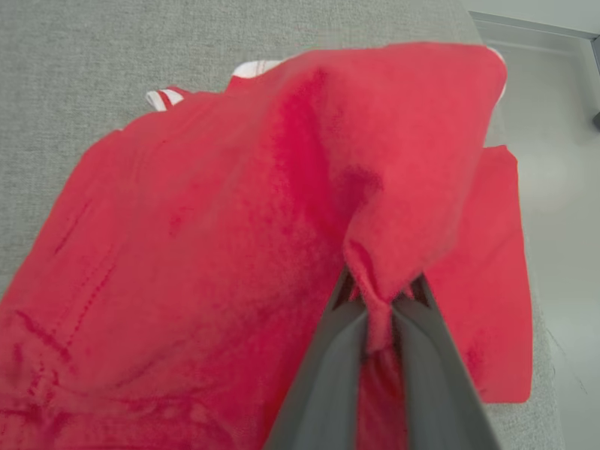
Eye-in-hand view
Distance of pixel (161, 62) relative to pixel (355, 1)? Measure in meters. 0.143
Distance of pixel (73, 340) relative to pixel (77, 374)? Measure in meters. 0.014
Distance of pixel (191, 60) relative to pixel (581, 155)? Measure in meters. 0.663
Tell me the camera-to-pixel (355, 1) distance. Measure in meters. 0.263
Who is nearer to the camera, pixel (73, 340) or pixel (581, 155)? pixel (73, 340)
